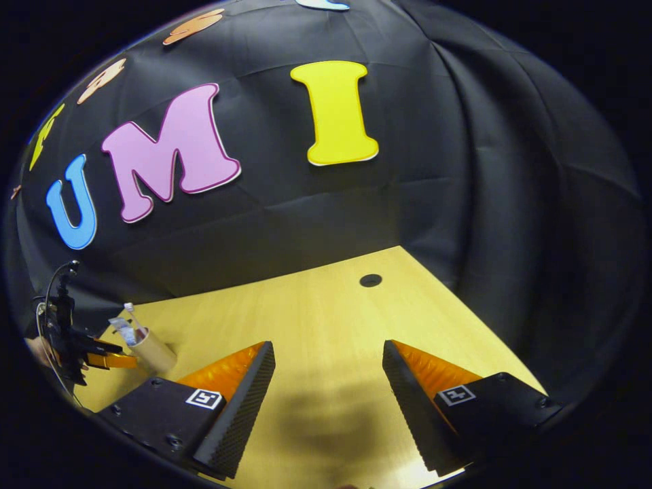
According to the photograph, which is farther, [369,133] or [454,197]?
[454,197]

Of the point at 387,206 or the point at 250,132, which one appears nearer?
the point at 250,132

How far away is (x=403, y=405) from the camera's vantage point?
8.1 centimetres

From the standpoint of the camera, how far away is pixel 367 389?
23.8 centimetres

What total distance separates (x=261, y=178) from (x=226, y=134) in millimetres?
146

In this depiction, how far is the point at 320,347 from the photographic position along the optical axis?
1.111 feet

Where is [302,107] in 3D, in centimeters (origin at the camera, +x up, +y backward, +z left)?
(33.9, -38.9, 5.0)

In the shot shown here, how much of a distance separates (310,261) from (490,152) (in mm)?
597

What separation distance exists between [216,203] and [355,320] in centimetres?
42.7

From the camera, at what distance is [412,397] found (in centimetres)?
7.3

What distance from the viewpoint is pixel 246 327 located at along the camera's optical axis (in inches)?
16.67

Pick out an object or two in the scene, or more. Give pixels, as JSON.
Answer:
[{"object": "cup", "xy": [150, 350]}]

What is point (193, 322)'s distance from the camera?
0.461 m

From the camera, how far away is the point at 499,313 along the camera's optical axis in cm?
45.8

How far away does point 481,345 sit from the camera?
0.242 meters

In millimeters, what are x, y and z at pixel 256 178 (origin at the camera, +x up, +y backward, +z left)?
(170, -460, 157)

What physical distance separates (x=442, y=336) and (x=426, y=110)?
22.48 inches

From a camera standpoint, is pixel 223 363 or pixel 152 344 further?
pixel 152 344
